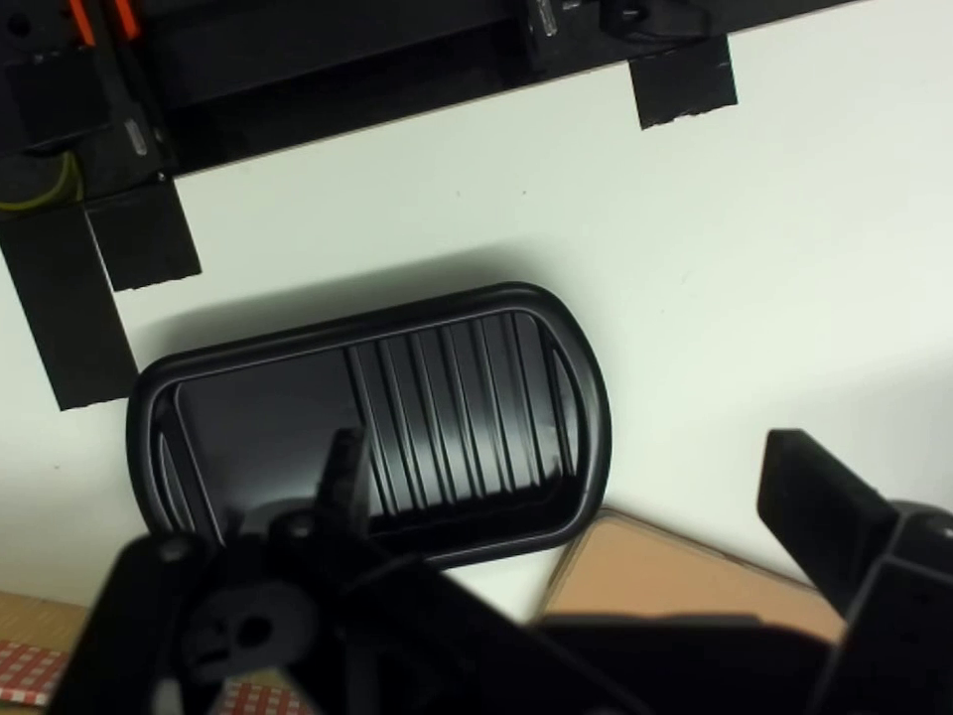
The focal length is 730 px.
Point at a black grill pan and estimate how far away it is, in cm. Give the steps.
Location: (369, 407)
Endpoints: (134, 495), (608, 400)
Apparent size = √((608 − 134)² + (495 − 400)²) = 483 px
Actual size ≈ 25.6 cm
Distance = focal length × actual size ÷ apparent size = 730 × 25.6 ÷ 483 = 38.7 cm
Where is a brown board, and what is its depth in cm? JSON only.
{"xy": [671, 573], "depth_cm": 42.6}
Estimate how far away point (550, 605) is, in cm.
43.2
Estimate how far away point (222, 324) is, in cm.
39.8
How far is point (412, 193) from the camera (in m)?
0.381
